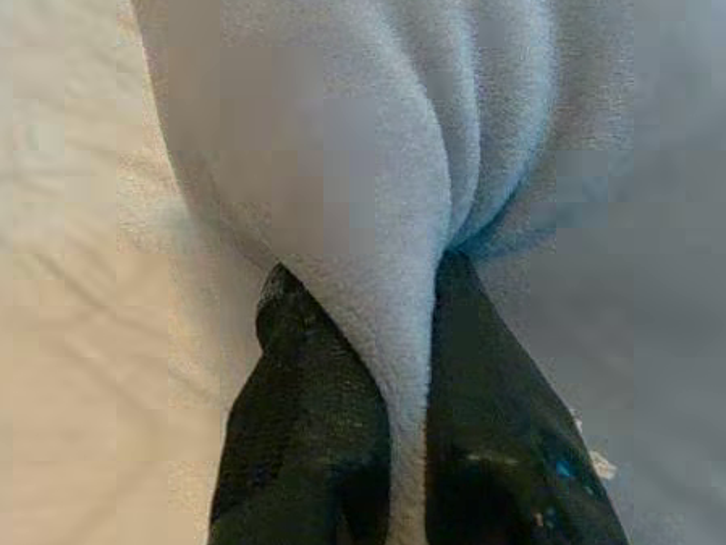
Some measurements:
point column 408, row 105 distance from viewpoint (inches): 3.1
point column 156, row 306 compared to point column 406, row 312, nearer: point column 406, row 312
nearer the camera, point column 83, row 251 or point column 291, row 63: point column 291, row 63
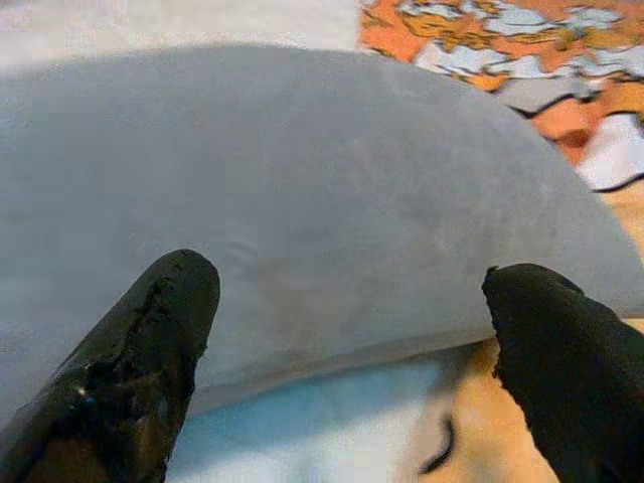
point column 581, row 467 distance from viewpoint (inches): 2.6
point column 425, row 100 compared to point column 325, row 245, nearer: point column 325, row 245
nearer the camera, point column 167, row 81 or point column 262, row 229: point column 262, row 229
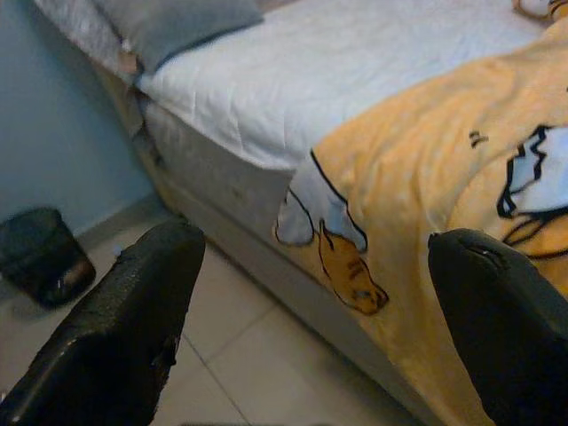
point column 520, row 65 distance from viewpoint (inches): 18.6
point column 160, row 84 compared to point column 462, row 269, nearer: point column 462, row 269
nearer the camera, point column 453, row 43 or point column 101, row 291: point column 101, row 291
